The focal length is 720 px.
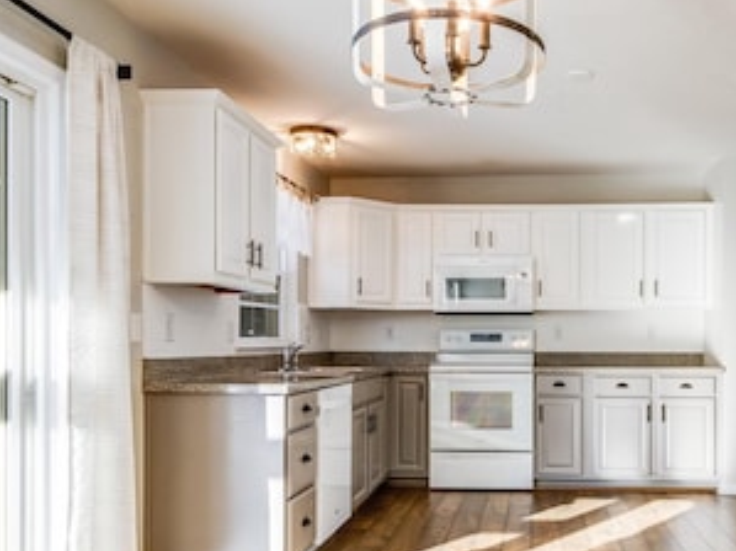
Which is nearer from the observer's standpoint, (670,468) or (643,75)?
(643,75)

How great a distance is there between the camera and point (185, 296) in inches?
144

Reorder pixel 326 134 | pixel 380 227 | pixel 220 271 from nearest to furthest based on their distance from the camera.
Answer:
pixel 220 271
pixel 326 134
pixel 380 227

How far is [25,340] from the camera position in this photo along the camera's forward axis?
282 cm

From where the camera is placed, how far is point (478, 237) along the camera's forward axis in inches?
223

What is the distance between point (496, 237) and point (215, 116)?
279 cm

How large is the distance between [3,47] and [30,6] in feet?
0.66

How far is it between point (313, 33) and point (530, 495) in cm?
329

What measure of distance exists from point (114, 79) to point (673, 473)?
13.9 feet

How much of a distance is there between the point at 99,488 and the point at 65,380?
0.41 meters

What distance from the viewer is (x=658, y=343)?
219 inches

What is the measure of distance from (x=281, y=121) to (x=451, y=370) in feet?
6.55

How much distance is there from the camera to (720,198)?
507cm

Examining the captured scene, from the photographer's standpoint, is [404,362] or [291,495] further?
[404,362]

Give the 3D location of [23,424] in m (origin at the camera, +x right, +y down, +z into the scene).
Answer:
(-1.18, 0.54, 2.78)

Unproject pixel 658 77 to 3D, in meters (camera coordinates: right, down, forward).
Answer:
(1.49, -1.01, 3.62)

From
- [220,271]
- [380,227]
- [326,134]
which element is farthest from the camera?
[380,227]

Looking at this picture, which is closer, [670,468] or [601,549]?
[601,549]

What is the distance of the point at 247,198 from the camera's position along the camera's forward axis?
144 inches

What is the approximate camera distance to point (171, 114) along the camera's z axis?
342 cm

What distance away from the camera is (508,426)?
5.09m

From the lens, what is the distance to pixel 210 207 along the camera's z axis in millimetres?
3354

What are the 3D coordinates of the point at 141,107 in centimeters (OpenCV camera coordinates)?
(-92, -69, 345)
